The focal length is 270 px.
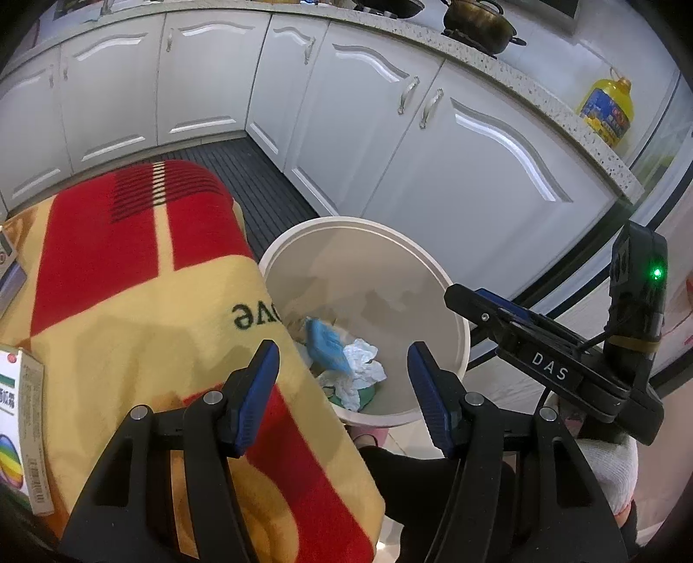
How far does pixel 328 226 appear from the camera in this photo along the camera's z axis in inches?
13.33

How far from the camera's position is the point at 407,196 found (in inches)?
24.18

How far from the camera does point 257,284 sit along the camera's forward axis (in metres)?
0.179

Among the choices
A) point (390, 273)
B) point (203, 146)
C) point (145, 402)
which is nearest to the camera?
point (145, 402)

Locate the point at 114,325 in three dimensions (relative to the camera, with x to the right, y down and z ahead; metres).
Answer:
(-0.140, 0.026, 0.118)

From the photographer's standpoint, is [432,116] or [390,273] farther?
[432,116]

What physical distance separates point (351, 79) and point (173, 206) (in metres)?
0.654

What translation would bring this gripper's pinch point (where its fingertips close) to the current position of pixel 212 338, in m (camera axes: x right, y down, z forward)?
(-0.077, -0.003, 0.012)

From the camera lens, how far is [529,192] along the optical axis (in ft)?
1.264

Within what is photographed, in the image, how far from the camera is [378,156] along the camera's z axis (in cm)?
63.0

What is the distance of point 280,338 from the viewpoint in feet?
0.532

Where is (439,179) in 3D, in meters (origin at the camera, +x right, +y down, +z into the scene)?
(0.213, -0.230, 0.528)

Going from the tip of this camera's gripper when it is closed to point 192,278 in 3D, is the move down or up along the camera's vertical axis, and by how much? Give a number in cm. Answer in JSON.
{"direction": "up", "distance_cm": 3.8}

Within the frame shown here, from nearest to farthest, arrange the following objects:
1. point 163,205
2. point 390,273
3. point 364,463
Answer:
point 364,463, point 163,205, point 390,273

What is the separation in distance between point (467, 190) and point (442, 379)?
512 mm

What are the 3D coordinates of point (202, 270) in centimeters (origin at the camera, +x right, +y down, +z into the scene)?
(-9.4, -0.9, 16.2)

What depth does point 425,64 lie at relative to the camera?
415 millimetres

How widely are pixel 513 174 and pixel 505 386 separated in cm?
45.5

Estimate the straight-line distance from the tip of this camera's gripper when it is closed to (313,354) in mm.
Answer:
281

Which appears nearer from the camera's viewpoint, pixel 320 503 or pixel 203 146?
pixel 320 503

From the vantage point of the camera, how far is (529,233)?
41.4 cm

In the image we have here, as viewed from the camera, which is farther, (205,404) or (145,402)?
(145,402)

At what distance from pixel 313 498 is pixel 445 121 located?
2.024 ft

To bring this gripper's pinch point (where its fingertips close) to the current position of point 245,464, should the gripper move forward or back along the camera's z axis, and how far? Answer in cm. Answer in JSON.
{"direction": "back", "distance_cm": 2.0}

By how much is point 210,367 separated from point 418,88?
63.0 cm

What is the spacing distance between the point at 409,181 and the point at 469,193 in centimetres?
15.8

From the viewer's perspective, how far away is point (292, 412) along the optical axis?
0.446ft
